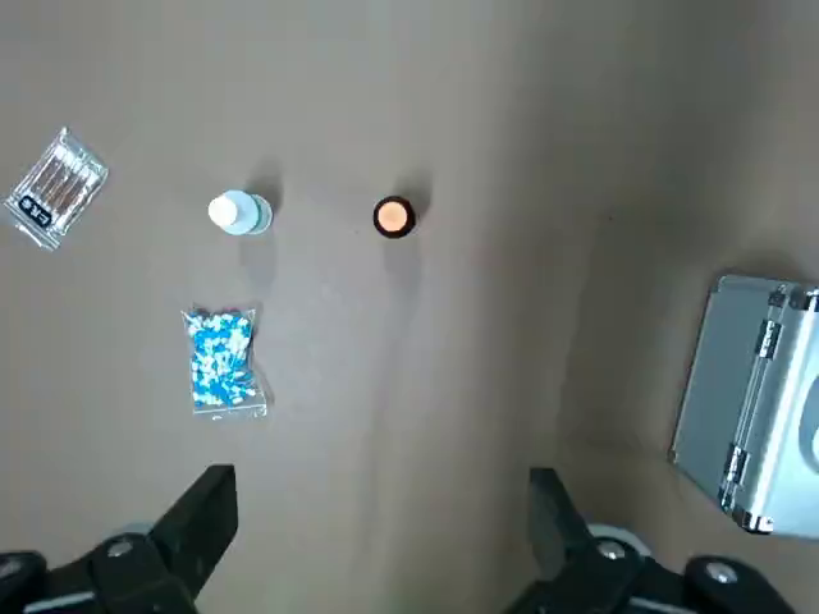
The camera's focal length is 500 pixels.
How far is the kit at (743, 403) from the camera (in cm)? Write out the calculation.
Actual span ≈ 26.5 cm
Edges: (743, 275), (743, 528)
Apparent span = 528 - 275 = 253 px
Depth = focal length · actual span / apparent span = 500 · 26.5 / 253 = 52.4 cm
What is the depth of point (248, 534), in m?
0.655
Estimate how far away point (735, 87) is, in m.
0.559
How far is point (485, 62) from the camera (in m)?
0.559
